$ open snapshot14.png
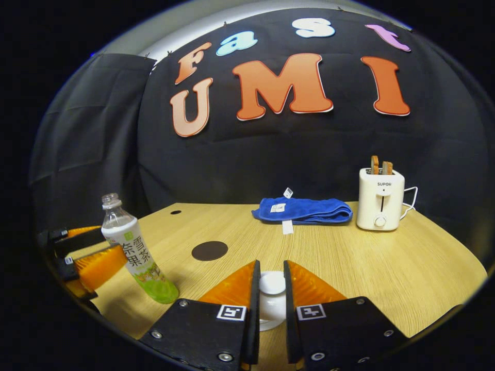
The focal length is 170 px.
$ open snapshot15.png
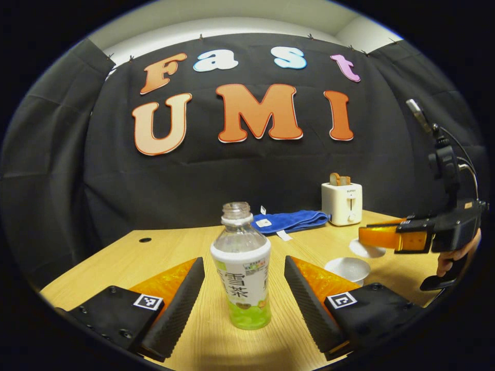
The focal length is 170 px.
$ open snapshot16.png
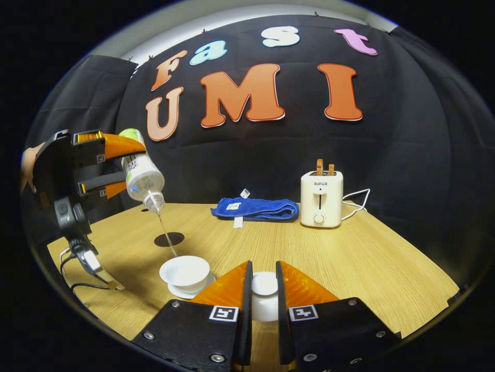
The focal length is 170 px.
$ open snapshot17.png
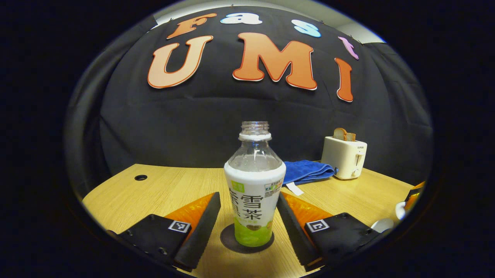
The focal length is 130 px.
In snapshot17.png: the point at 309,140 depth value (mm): 519
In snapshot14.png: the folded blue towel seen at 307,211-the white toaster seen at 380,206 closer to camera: white toaster
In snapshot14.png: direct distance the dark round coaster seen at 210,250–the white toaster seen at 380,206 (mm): 433
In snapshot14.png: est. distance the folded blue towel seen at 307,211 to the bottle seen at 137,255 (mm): 462
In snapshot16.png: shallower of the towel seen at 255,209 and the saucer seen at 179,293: saucer
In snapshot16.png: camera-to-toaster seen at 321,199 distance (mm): 394
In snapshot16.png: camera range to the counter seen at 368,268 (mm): 198
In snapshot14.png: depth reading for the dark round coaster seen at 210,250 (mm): 370
